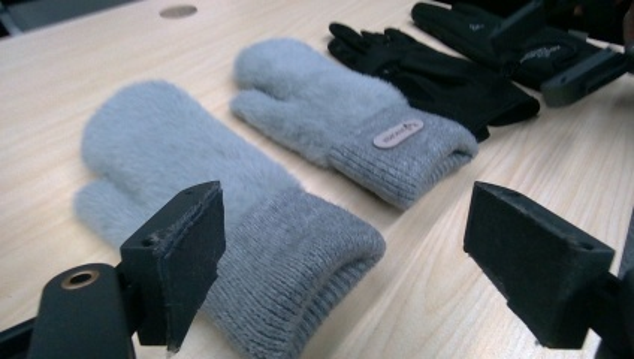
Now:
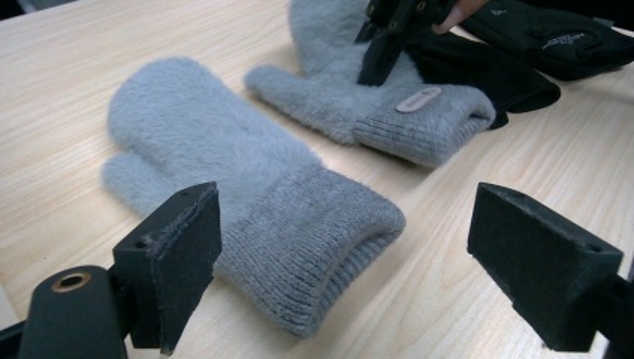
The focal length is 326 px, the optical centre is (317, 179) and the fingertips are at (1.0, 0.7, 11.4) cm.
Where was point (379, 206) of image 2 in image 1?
[356, 231]
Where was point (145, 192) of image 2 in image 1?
[117, 221]
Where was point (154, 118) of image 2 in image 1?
[129, 144]
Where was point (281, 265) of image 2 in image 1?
[254, 298]
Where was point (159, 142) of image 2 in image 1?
[133, 169]
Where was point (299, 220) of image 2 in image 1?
[275, 248]
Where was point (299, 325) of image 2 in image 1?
out of view
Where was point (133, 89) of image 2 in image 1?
[108, 114]
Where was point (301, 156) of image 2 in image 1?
[278, 179]
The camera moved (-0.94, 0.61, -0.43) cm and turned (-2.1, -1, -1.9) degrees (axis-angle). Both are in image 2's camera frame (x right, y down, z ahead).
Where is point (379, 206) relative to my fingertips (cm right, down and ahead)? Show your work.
Same point in image 1: (356, 231)
Lens distortion: small
Corrected for the turn = (356, 231) rotated by (2.1, 1, 1.9) degrees = (360, 220)
Shift in x = 360 − 379 = -19 px
Pixels from centre = 360 − 317 = 43 px
Depth = (focal length × move right − pixels from centre × move ahead) ÷ shift = (326 × (-0.94) − 43 × (-0.43)) ÷ (-19) = (-306.44 − (-18.49)) ÷ (-19) = -287.95 ÷ (-19) = 15.2 cm
Right of the camera = (x − centre x) × depth ÷ focal length = (379 − 317) × 15.2 ÷ 326 = 2.9 cm
Down from the camera = (y − centre y) × depth ÷ focal length = (206 − 179) × 15.2 ÷ 326 = 1.3 cm
Offset = (right, down, depth) − fingertips = (2.9, 1.3, 15.2) − (1.0, 0.7, 11.4) = (1.9, 0.6, 3.8) cm
Would the fingertips close on that exact spot? no
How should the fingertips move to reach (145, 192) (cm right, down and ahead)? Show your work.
Same point in image 1: (117, 221)
Lens distortion: small
Corrected for the turn = (117, 221) rotated by (2.1, 1, 1.9) degrees = (124, 202)
Shift in x = 124 − 145 = -21 px
Pixels from centre = 124 − 317 = -193 px
Depth = (focal length × move right − pixels from centre × move ahead) ÷ shift = (326 × (-0.94) − (-193) × (-0.43)) ÷ (-21) = (-306.44 − 82.99) ÷ (-21) = -389.43 ÷ (-21) = 18.5 cm
Right of the camera = (x − centre x) × depth ÷ focal length = (145 − 317) × 18.5 ÷ 326 = -9.8 cm
Down from the camera = (y − centre y) × depth ÷ focal length = (192 − 179) × 18.5 ÷ 326 = 0.7 cm
Offset = (right, down, depth) − fingertips = (-9.8, 0.7, 18.5) − (1.0, 0.7, 11.4) = (-10.8, 0.0, 7.1) cm
Would the fingertips close on that exact spot? no
